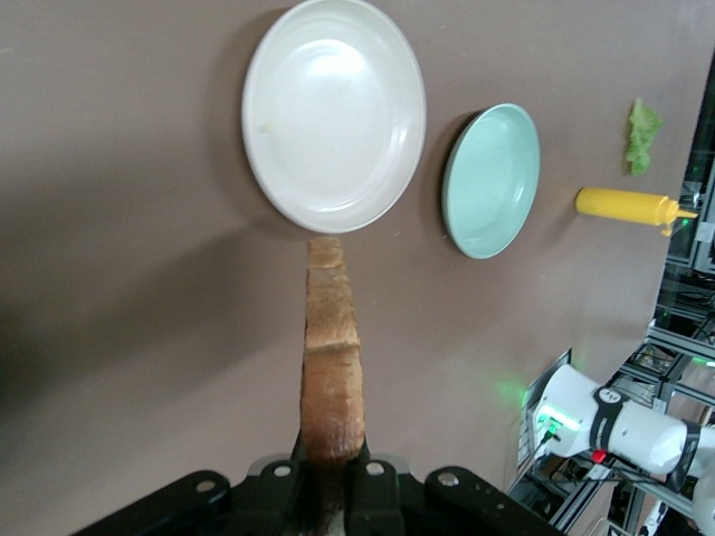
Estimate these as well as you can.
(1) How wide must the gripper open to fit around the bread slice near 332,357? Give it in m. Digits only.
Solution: 0.017
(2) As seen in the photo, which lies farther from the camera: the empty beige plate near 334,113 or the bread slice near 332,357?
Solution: empty beige plate
